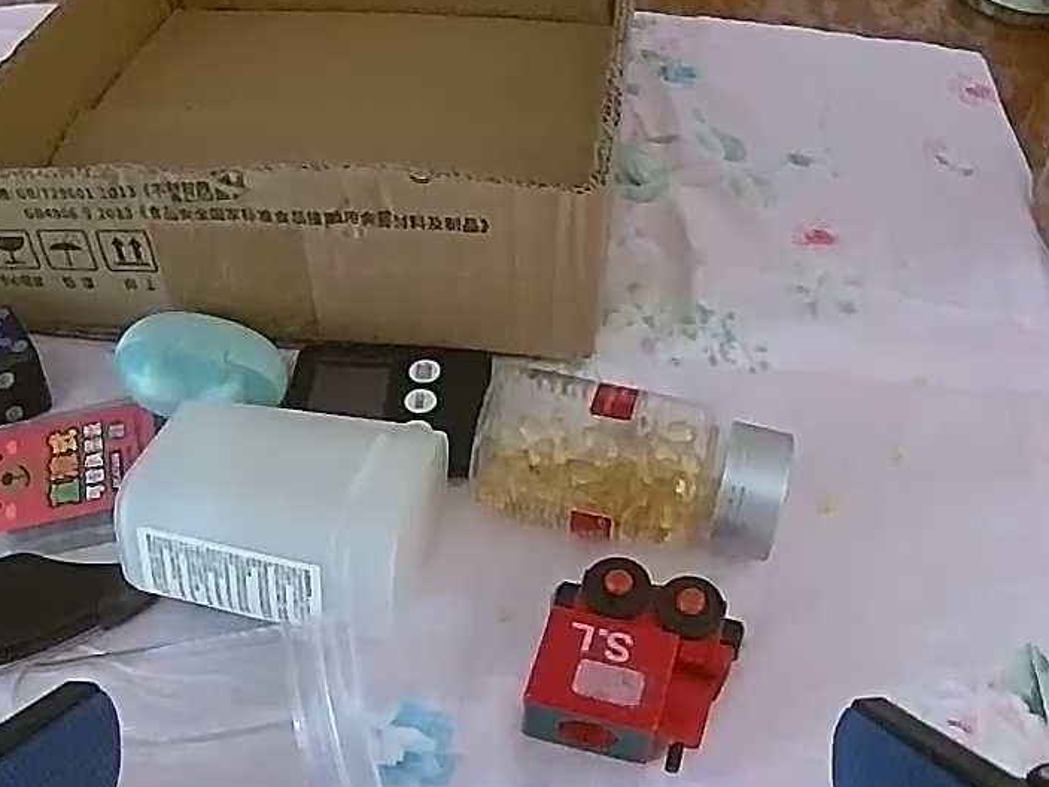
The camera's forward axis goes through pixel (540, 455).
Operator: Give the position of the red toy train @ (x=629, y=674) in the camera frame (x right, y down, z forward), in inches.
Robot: (1.5, 2.4, 11.2)
